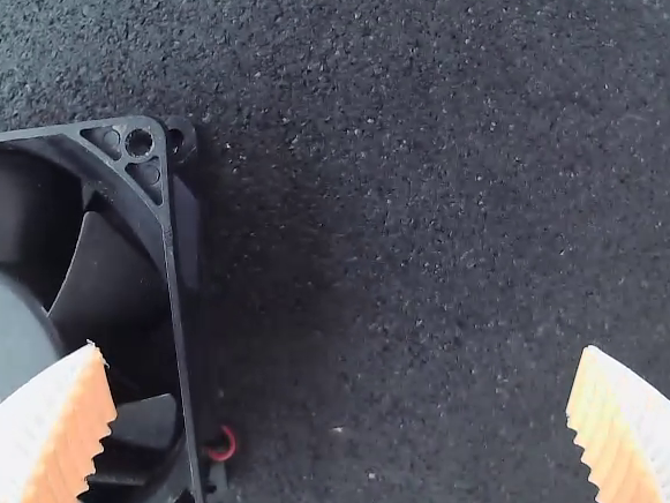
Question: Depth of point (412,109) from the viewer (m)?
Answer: about 0.132 meters

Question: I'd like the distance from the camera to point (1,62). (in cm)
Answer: about 12.5 centimeters

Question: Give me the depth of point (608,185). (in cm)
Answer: about 13.7 centimeters

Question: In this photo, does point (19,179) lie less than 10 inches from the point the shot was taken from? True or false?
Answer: true

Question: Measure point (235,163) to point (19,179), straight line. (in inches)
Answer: about 1.9 inches

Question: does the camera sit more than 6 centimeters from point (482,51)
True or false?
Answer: true

